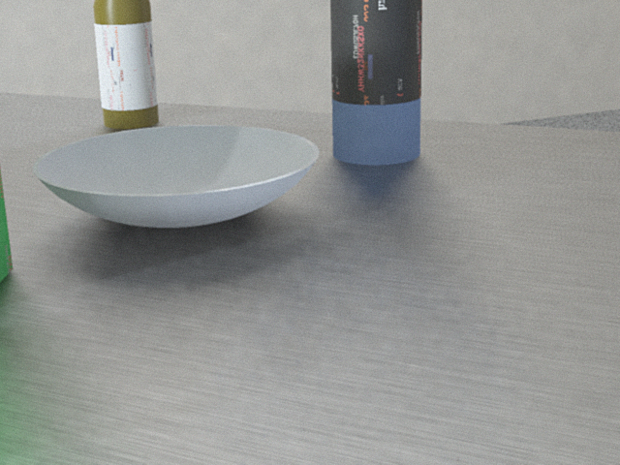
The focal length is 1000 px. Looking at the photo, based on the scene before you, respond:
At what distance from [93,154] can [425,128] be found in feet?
0.880

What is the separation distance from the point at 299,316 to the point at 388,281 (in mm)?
56

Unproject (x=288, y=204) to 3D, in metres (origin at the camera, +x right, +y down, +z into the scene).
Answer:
(-0.013, -0.016, 0.581)

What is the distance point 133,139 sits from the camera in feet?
2.081

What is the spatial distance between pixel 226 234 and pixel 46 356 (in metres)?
0.159

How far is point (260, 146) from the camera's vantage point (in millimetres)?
626

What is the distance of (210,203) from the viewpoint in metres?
0.505

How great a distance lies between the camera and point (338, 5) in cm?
64.2

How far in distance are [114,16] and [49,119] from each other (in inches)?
4.75

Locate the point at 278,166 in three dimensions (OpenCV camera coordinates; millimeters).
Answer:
(-19, -40, 604)

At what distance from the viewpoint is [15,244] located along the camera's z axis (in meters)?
0.524

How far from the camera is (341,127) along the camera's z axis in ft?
2.185

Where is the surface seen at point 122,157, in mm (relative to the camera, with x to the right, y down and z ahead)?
(-118, -47, 625)

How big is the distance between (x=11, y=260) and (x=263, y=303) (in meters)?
0.135

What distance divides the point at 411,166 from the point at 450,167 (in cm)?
2.6

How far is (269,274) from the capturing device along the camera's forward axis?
0.474 meters

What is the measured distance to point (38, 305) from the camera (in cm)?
44.3

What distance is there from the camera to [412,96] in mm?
657
